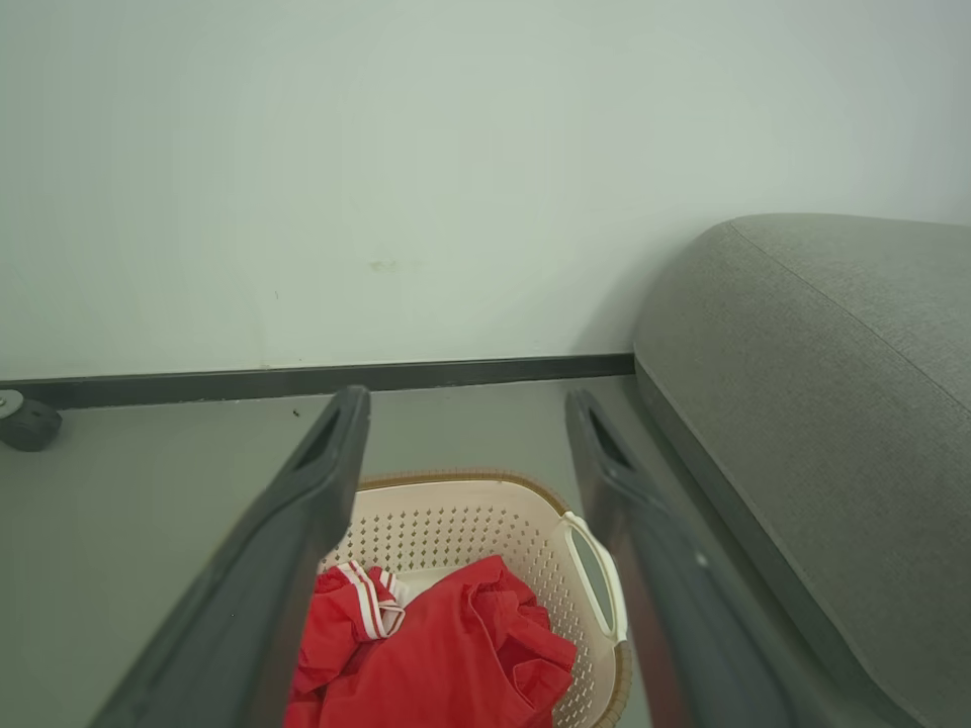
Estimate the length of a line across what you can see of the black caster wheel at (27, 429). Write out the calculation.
Real size ≈ 6.5 cm
Edge pixels: (8, 445), (53, 409)
Size in pixels = √((53 − 8)² + (445 − 409)²) = 58 px
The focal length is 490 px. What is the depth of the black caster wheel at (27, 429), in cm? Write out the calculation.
Distance from the camera = focal length × real size / size in pixels = 490 × 6.5 / 58 = 54.9 cm
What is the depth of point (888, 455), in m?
0.399
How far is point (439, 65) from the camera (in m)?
0.460
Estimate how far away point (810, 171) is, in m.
0.632
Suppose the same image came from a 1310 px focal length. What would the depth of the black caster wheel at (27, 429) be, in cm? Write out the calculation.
Distance from the camera = focal length × real size / size in pixels = 1310 × 6.5 / 58 = 146.8 cm
